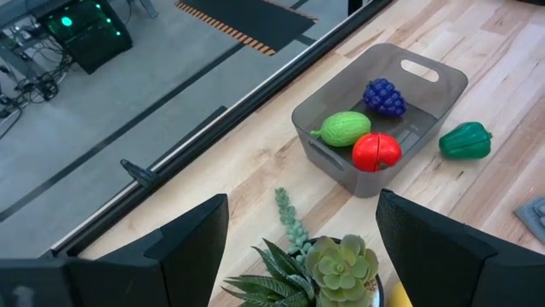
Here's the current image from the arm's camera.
the dark green pepper at (464, 144) depth along approach from the fingertips ... 9 inches
required lateral move for the potted plant at (322, 273) ... right
up/down move to align with the potted plant at (322, 273) (tool frame) ... down: 5 inches
fingertip-to-light green round fruit at (347, 124) distance ... 11 inches
fingertip advance needed to reach the potted plant at (322, 273) ... 4 inches
